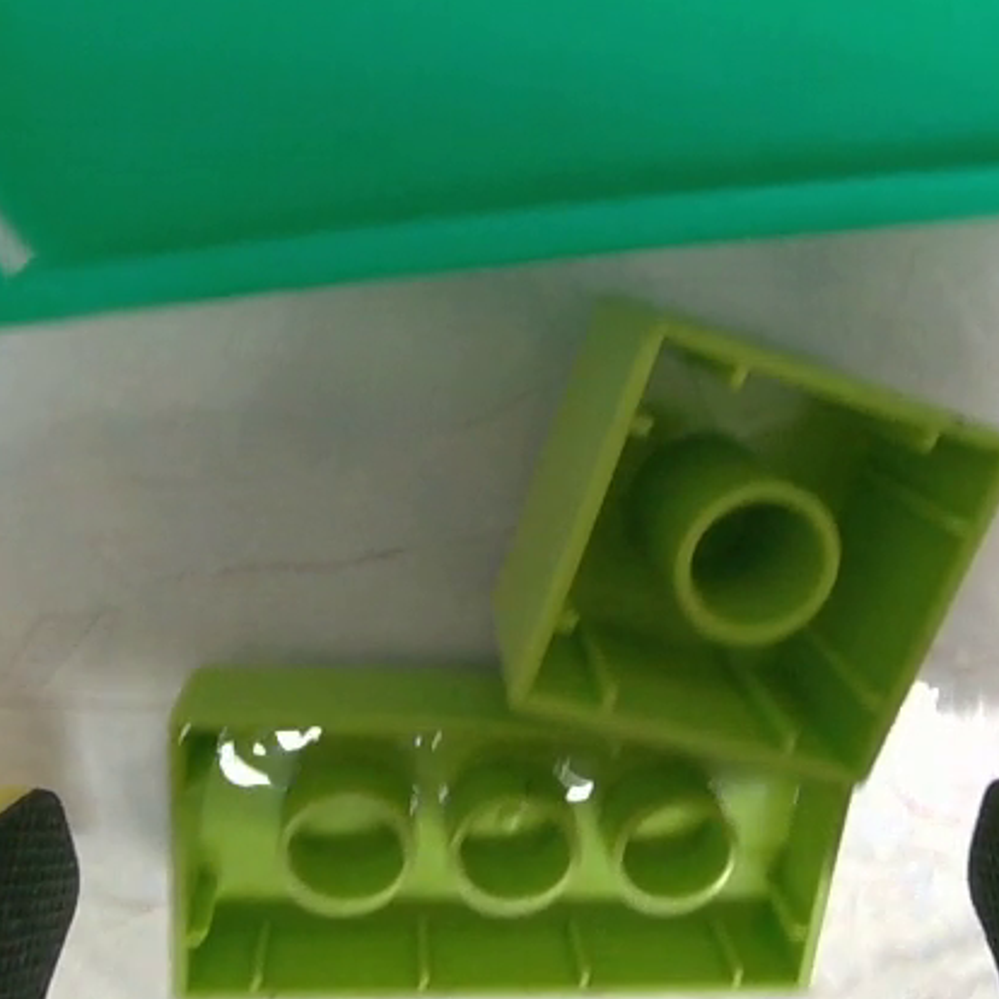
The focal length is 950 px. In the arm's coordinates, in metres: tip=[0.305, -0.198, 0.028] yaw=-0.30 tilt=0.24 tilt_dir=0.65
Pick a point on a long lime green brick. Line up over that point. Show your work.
Long lime green brick: pixel (507, 865)
Where the gripper would land: (522, 837)
Gap right in the image: about -0.002 m
Gap up in the image: about -0.003 m
Image right, in the arm's axes = (cos(yaw), sin(yaw)) = (cos(-0.30), sin(-0.30)) = (0.955, -0.296)
Image up, in the arm's axes = (-sin(yaw), cos(yaw)) = (0.296, 0.955)
Move = gap right * image right + gap up * image up = -0.002 * (0.955, -0.296) + (-0.003) * (0.296, 0.955) = (-0.003, -0.002) m
Target = tip + move = (0.305, -0.198) + (-0.003, -0.002) = (0.302, -0.200) m
Length of the move = sqrt((-0.003)^2 + (-0.002)^2) = 0.004 m
Lined up to begin with (within 0.02 m)? 0.004 < 0.02, so yes
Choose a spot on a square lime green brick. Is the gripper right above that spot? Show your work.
Square lime green brick: pixel (758, 534)
Where the gripper would land: (522, 837)
Gap right in the image: about 0.018 m
Gap up in the image: about 0.033 m
Image right, in the arm's axes = (cos(yaw), sin(yaw)) = (cos(-0.30), sin(-0.30)) = (0.955, -0.296)
Image up, in the arm's axes = (-sin(yaw), cos(yaw)) = (0.296, 0.955)
Move = gap right * image right + gap up * image up = 0.018 * (0.955, -0.296) + 0.033 * (0.296, 0.955) = (0.027, 0.026) m
Target = tip + move = (0.305, -0.198) + (0.027, 0.026) = (0.332, -0.172) m
Length of the move = sqrt(0.027^2 + 0.026^2) = 0.037 m
Lined up (within 0.02 m)? 0.037 >= 0.02, so no
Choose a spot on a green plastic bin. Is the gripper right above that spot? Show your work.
Green plastic bin: pixel (483, 92)
Where the gripper would land: (522, 837)
Gap right in the image: about -0.003 m
Gap up in the image: about 0.069 m
Image right, in the arm's axes = (cos(yaw), sin(yaw)) = (cos(-0.30), sin(-0.30)) = (0.955, -0.296)
Image up, in the arm's axes = (-sin(yaw), cos(yaw)) = (0.296, 0.955)
Move = gap right * image right + gap up * image up = -0.003 * (0.955, -0.296) + 0.069 * (0.296, 0.955) = (0.018, 0.067) m
Target = tip + move = (0.305, -0.198) + (0.018, 0.067) = (0.323, -0.131) m
Length of the move = sqrt(0.018^2 + 0.067^2) = 0.069 m
Lined up (within 0.02 m)? 0.069 >= 0.02, so no
